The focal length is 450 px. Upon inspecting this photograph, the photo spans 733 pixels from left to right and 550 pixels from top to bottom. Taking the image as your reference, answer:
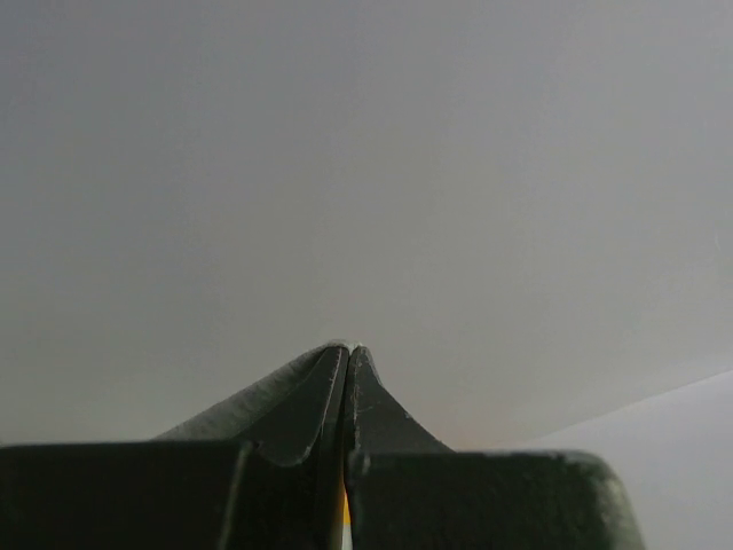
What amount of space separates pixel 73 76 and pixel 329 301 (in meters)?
0.244

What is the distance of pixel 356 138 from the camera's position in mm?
301

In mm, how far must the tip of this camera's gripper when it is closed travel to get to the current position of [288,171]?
193

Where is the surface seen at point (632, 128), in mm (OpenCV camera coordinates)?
(204, -118, 348)

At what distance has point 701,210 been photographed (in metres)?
0.441

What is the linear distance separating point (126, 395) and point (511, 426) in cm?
60.7

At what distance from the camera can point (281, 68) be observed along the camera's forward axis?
259 millimetres

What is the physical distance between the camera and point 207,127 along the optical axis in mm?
274

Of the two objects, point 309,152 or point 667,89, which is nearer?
point 309,152

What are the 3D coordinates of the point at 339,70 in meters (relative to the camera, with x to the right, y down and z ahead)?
(-0.021, -0.126, 0.268)

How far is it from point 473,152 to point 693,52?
16.9 centimetres

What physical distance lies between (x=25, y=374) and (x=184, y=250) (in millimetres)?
194

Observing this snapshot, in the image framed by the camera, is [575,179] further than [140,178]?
Yes

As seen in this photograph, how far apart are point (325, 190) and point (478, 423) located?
0.531 meters

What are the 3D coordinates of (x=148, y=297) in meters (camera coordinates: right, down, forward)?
(-0.180, 0.015, 0.353)

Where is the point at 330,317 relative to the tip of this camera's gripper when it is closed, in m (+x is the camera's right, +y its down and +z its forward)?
(-0.033, 0.012, 0.271)

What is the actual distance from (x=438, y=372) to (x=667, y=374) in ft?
1.730

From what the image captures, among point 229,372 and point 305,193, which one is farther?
point 229,372

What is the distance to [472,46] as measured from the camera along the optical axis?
0.907 feet

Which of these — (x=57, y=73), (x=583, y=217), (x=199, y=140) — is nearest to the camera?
(x=57, y=73)

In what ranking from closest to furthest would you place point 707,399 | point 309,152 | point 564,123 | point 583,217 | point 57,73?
point 57,73
point 309,152
point 564,123
point 583,217
point 707,399

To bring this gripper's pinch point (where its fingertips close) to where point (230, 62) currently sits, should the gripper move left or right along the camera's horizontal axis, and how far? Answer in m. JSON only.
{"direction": "left", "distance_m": 0.073}

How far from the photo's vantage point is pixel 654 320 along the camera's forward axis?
591 millimetres

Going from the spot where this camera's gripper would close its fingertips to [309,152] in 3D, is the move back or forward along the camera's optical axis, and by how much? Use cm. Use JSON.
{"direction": "forward", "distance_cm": 15.3}

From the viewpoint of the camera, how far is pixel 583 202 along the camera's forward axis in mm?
395

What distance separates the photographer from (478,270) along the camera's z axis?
1.391 ft

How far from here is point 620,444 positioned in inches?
35.85
